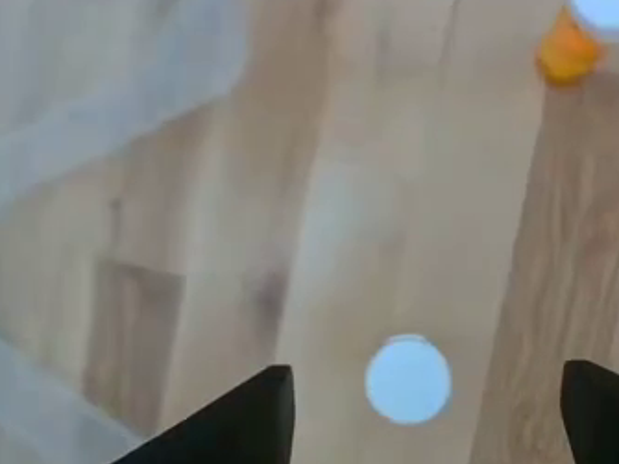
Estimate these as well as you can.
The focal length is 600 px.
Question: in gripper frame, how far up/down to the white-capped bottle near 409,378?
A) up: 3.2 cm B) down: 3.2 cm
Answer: B

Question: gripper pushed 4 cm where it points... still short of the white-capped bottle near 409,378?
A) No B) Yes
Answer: B

